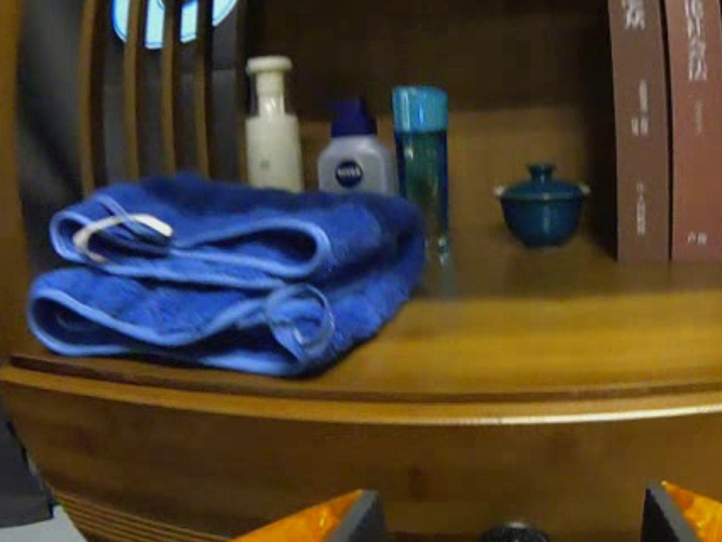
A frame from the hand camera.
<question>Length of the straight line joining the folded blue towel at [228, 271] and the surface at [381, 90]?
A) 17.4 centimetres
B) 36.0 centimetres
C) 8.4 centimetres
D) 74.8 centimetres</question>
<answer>B)</answer>
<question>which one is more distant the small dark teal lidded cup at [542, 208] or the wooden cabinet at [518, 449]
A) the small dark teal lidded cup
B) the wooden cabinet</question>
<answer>A)</answer>
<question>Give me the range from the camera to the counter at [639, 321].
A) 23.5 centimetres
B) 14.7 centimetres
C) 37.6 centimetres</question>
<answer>A)</answer>
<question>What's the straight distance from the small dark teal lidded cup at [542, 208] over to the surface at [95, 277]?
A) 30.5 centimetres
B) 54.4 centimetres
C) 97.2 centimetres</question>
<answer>A)</answer>
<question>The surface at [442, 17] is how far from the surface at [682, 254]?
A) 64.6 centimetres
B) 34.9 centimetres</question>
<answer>B)</answer>
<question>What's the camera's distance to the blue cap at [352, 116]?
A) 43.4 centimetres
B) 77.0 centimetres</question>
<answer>A)</answer>
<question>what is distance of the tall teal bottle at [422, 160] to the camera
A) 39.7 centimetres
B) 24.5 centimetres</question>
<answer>A)</answer>
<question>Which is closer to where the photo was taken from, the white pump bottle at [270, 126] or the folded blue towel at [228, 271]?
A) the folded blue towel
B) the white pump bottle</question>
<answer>A)</answer>
